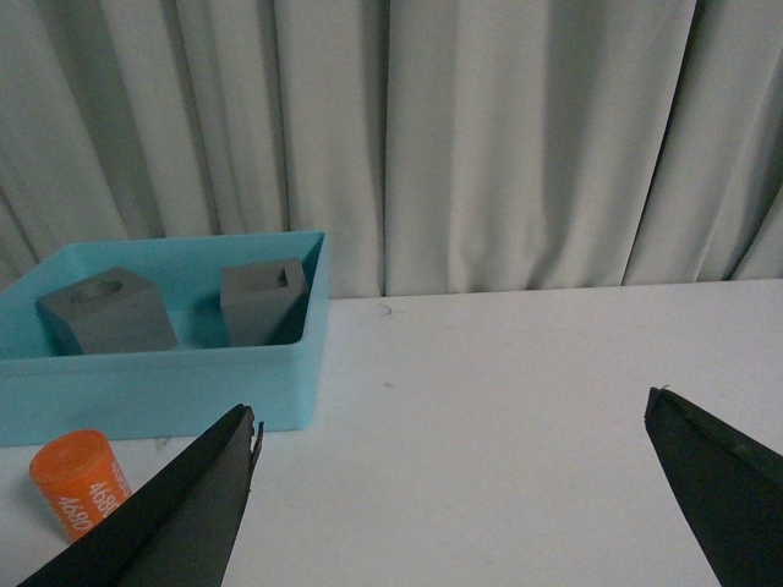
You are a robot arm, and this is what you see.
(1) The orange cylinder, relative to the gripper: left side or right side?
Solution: left
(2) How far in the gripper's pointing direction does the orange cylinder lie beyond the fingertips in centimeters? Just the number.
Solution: 14.1
